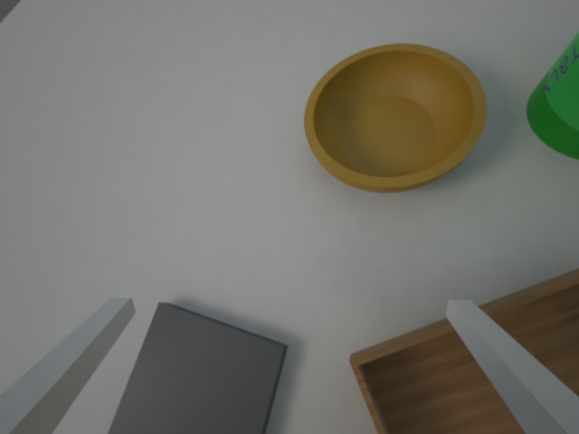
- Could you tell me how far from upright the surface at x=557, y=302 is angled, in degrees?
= 90
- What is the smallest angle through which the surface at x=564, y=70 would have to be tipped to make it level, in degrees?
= 90
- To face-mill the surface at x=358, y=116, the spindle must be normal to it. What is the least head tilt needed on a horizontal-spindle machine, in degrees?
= 90
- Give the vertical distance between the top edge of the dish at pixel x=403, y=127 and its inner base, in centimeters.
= 1.9
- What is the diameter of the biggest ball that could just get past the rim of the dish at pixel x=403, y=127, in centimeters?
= 7.1
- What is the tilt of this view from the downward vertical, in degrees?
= 24
